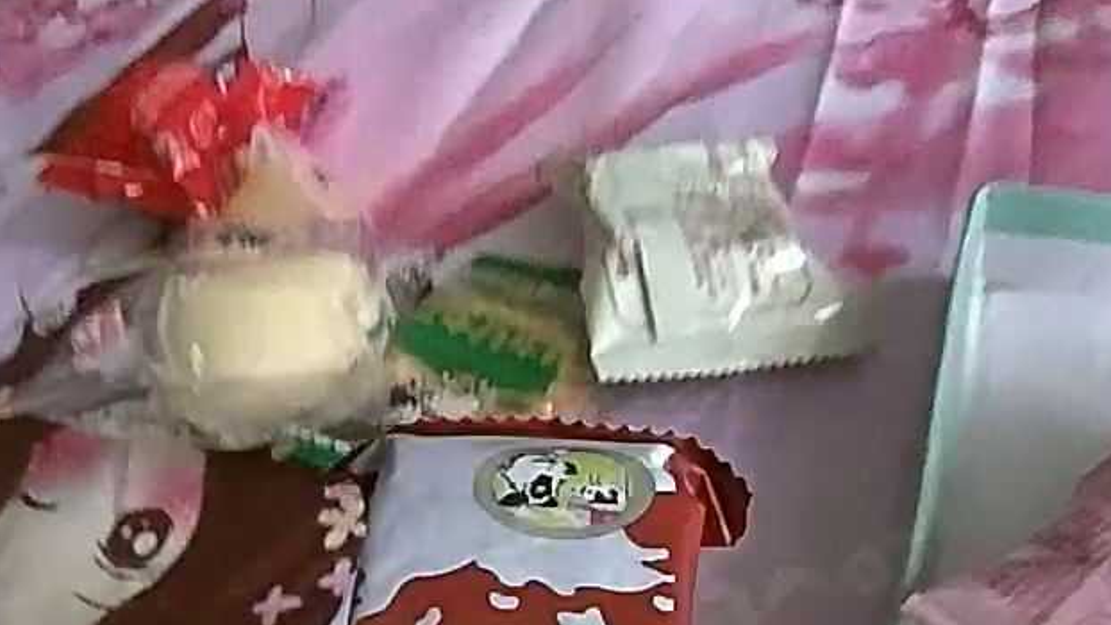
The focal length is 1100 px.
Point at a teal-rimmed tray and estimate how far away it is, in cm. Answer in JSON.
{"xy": [988, 256], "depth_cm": 24.0}
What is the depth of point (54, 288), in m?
0.34
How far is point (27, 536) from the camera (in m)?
0.28
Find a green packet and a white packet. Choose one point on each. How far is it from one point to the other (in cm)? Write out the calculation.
Green packet: pixel (488, 336), depth ≈ 25.7 cm
White packet: pixel (702, 256), depth ≈ 24.5 cm
Offset across the image ≈ 5.2 cm
Depth offset = 25.7 − 24.5 = 1.2 cm
Distance = √(offset across the image² + depth offset²) = √(5.2² + 1.2²) = 5.3 cm
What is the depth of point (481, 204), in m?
0.32
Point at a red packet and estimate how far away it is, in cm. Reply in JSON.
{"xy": [186, 131], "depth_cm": 30.8}
